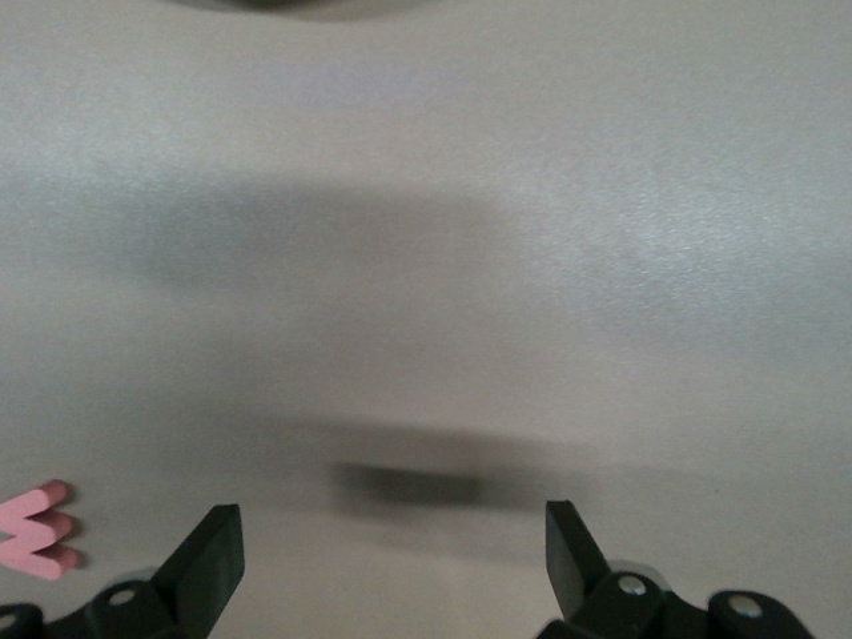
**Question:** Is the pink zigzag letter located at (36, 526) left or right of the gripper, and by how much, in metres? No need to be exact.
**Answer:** Probably 0.13 m to the left.

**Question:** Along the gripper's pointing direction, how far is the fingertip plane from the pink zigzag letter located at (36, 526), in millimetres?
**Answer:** 23 mm from the fingertips.

